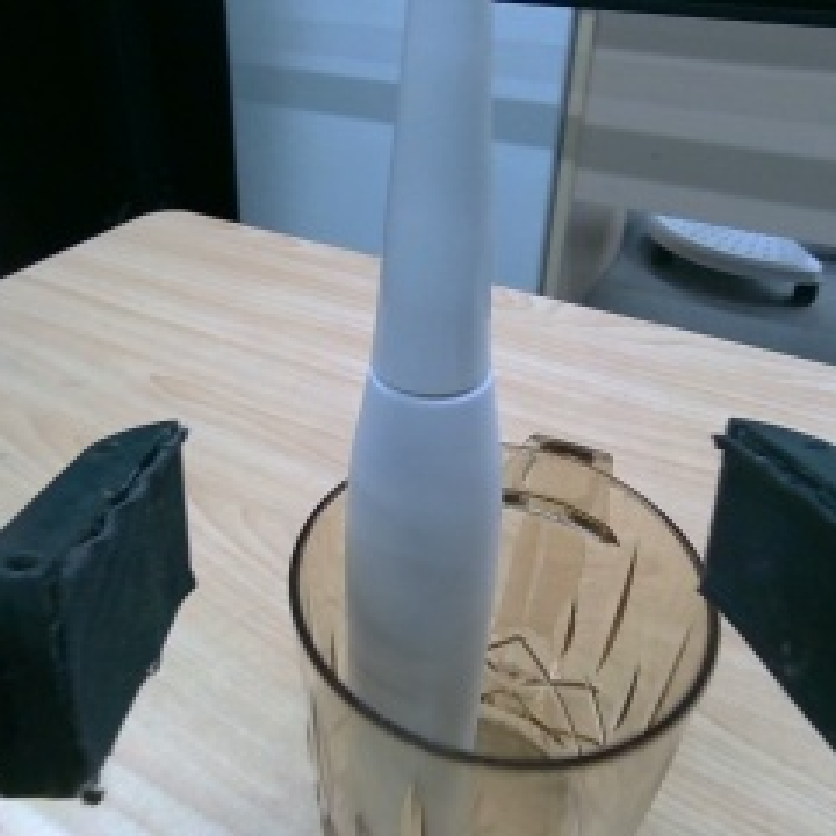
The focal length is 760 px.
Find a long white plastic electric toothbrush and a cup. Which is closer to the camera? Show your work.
Long white plastic electric toothbrush: pixel (426, 458), depth ~ 10.2 cm
Cup: pixel (604, 635), depth ~ 17.6 cm
Compare the depths: 10.2 < 17.6
Answer: long white plastic electric toothbrush
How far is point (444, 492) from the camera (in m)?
0.10
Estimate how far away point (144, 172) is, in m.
1.33
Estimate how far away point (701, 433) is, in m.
0.34
